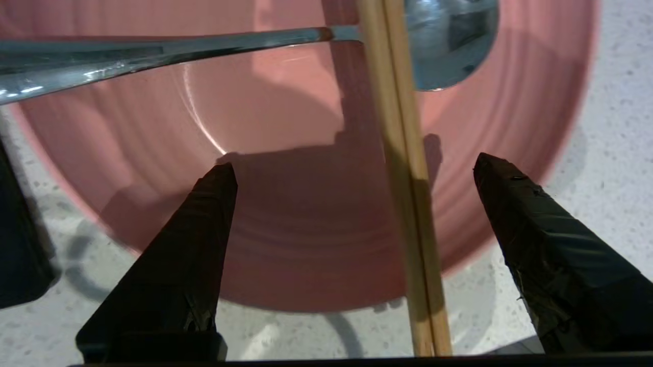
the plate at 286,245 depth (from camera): 137 mm.
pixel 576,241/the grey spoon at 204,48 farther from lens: The grey spoon at 204,48.
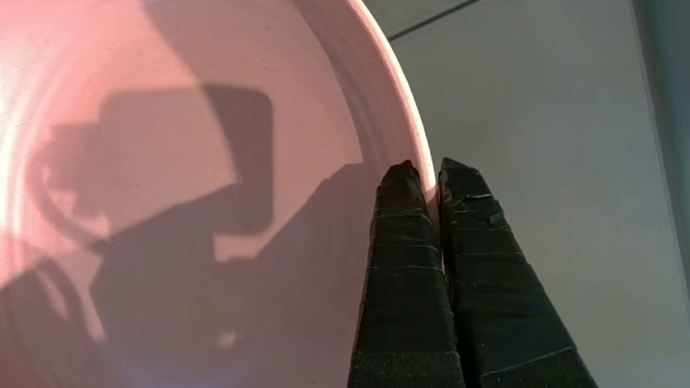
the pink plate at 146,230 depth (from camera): 198 mm.
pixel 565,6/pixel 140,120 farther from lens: Pixel 565,6.
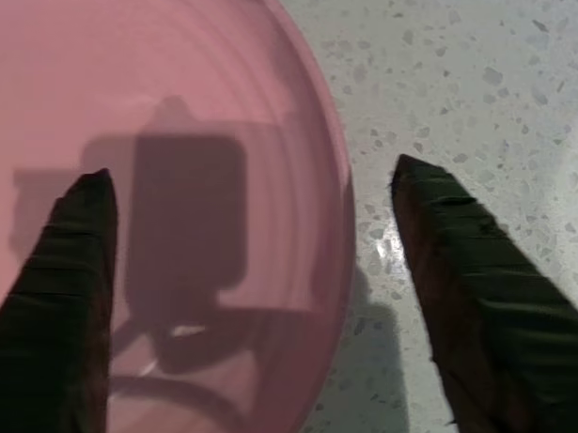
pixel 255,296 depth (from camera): 174 mm.
